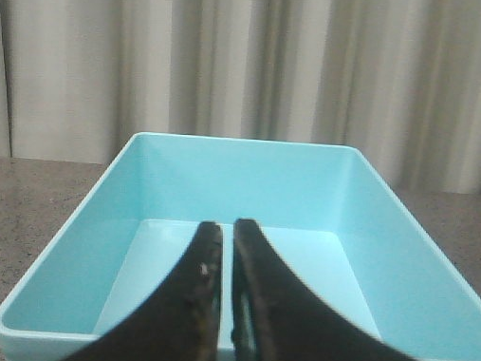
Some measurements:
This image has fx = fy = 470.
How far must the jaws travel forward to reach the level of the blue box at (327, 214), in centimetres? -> 35.9 centimetres forward.
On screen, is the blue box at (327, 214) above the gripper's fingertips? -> Yes.
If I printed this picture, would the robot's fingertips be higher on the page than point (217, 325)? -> Yes.
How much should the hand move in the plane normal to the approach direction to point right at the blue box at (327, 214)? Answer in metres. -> Go 0.117 metres right and 0.183 metres down.
